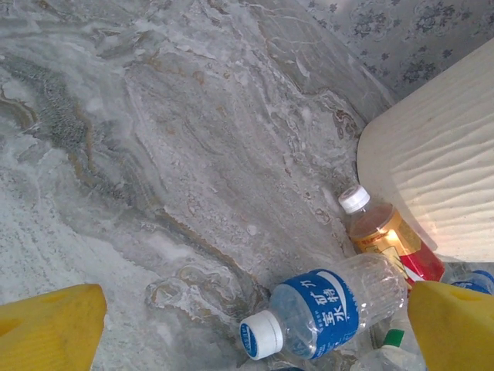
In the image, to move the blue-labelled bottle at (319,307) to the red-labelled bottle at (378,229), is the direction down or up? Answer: up
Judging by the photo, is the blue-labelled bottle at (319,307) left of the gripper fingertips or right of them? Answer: right
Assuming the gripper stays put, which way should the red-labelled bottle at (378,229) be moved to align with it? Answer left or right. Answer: left
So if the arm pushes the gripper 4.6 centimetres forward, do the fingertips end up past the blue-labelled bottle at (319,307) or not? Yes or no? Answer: no
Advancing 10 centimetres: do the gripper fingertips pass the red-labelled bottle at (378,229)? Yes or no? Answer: no
